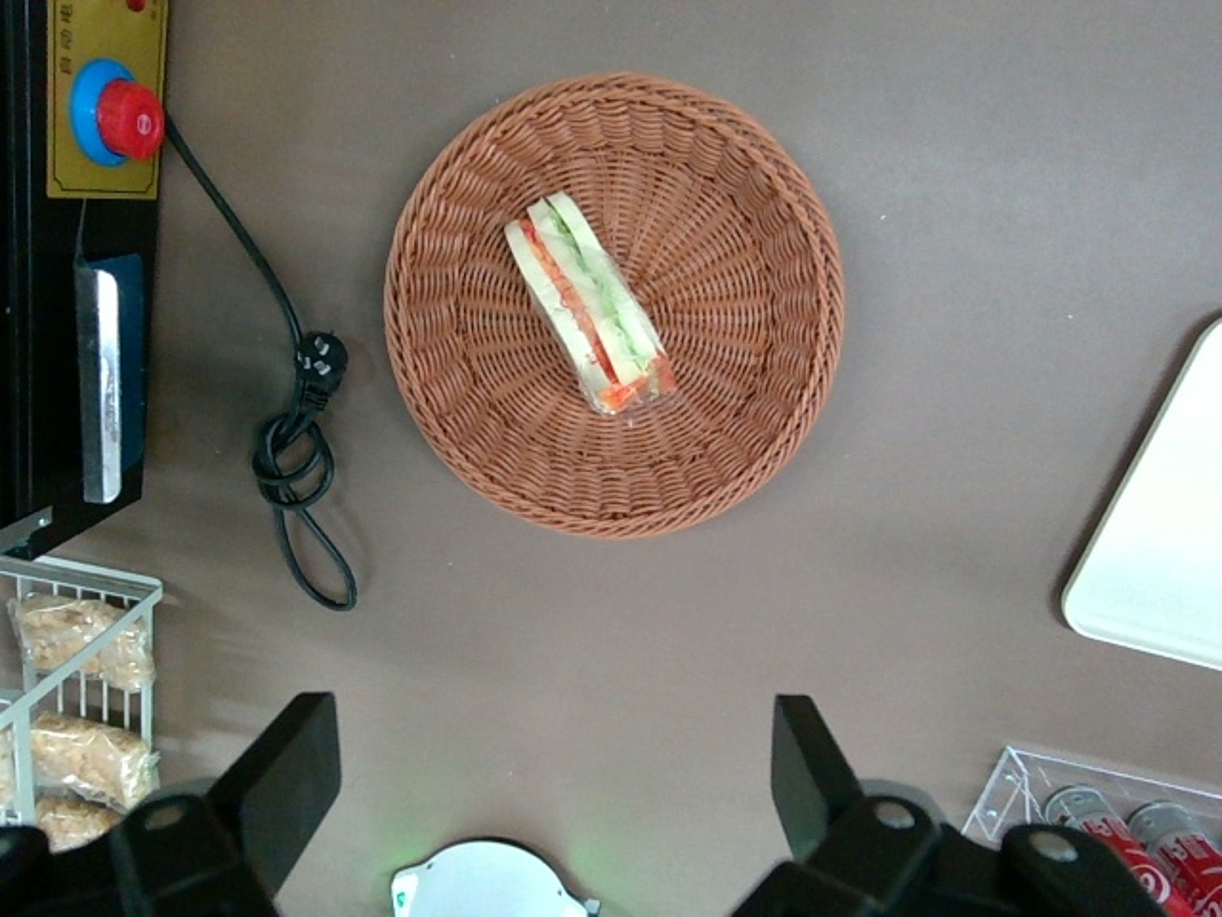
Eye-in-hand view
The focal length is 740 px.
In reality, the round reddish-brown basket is 290 millimeters wide.
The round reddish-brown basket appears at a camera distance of 521 millimeters.
